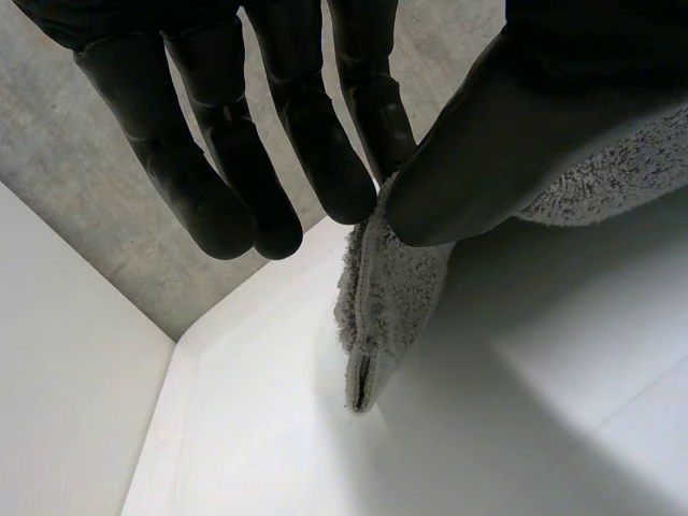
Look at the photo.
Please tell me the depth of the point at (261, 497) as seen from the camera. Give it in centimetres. It's 24.2 centimetres away.
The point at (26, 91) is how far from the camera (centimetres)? 54.0 centimetres, roughly.
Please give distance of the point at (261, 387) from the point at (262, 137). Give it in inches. Roughly 15.7 inches.
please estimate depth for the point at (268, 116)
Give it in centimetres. Roughly 61.3 centimetres from the viewpoint.
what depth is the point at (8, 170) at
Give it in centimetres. Maybe 56.1 centimetres.
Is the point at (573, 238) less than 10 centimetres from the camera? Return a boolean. False
